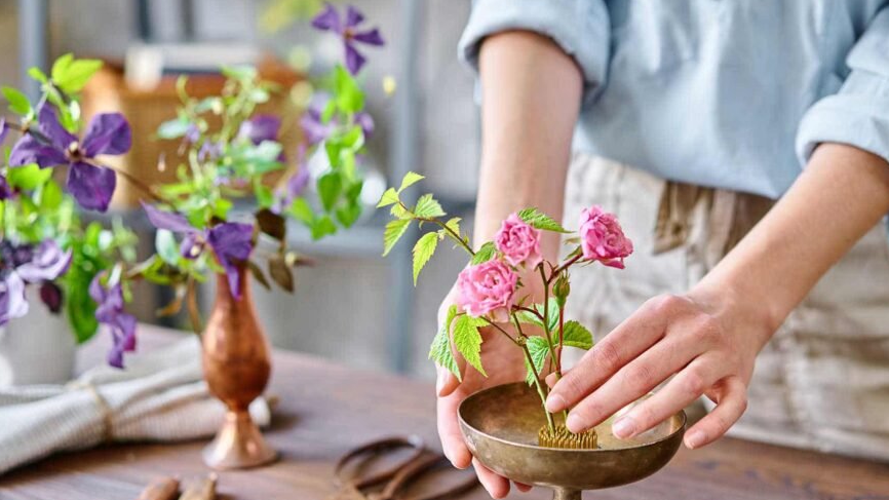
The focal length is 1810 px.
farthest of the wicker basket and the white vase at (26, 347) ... The wicker basket
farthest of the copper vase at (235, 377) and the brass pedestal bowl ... The copper vase
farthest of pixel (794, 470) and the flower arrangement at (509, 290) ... Pixel (794, 470)
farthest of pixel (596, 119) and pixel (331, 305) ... Pixel (331, 305)
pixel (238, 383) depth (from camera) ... 1.5 metres
